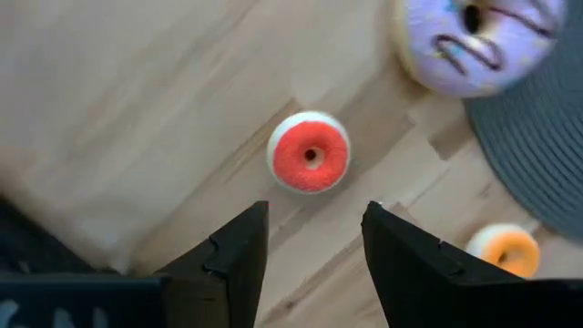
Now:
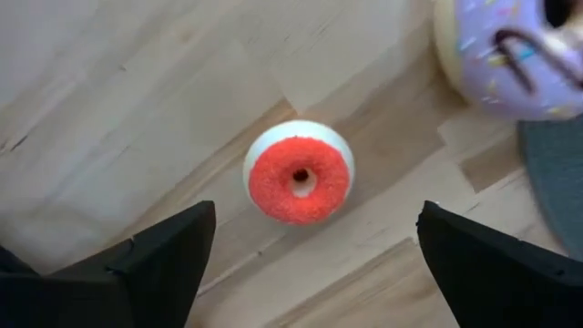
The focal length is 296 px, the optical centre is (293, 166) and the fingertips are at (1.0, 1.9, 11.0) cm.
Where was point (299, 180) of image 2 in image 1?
[309, 159]
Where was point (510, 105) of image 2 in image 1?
[453, 85]
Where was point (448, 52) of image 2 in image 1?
[406, 53]
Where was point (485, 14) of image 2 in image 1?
[427, 26]
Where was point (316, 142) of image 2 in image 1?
[321, 124]
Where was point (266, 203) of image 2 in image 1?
[287, 174]
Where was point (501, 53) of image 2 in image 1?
[440, 51]
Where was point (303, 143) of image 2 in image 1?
[312, 125]
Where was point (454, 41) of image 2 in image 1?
[408, 44]
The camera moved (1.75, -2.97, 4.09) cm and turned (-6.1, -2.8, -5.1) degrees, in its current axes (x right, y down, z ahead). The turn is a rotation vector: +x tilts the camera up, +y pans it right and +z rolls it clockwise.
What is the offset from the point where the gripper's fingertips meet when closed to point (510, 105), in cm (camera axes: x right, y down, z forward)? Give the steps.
Match in image 1: (453, 85)
Lens distortion: small
With the camera's turn undone = (453, 85) rotated by (6.1, 2.8, 5.1) degrees = (487, 63)
Disparity in y = 63 − 105 = -42 px
Pixels from centre = 63 − 166 = -103 px
Depth = (focal length × move down − pixels from centre × move ahead) ÷ disparity = (296 × (-2.97) − (-103) × 4.09) ÷ (-42) = (-879.12 − (-421.27)) ÷ (-42) = -457.85 ÷ (-42) = 10.9 cm
Right of the camera = (x − centre x) × depth ÷ focal length = (510 − 293) × 10.9 ÷ 296 = 8.0 cm
Down from the camera = (y − centre y) × depth ÷ focal length = (105 − 166) × 10.9 ÷ 296 = -2.2 cm
From the fingertips = (right, down, depth) − fingertips = (8.0, -2.2, 10.9) − (1.0, 1.9, 11.0) = (7.0, -4.1, -0.1) cm
Between the fingers? no
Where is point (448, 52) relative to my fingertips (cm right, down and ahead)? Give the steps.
Match in image 1: (406, 53)
Lens distortion: small
With the camera's turn undone = (406, 53) rotated by (6.1, 2.8, 5.1) degrees = (441, 24)
Disparity in y = 24 − 52 = -28 px
Pixels from centre = 24 − 166 = -142 px
Depth = (focal length × move down − pixels from centre × move ahead) ÷ disparity = (296 × (-2.97) − (-142) × 4.09) ÷ (-28) = (-879.12 − (-580.78)) ÷ (-28) = -298.34 ÷ (-28) = 10.7 cm
Right of the camera = (x − centre x) × depth ÷ focal length = (448 − 293) × 10.7 ÷ 296 = 5.6 cm
Down from the camera = (y − centre y) × depth ÷ focal length = (52 − 166) × 10.7 ÷ 296 = -4.1 cm
From the fingertips = (right, down, depth) − fingertips = (5.6, -4.1, 10.7) − (1.0, 1.9, 11.0) = (4.6, -6.0, -0.3) cm
Between the fingers? no
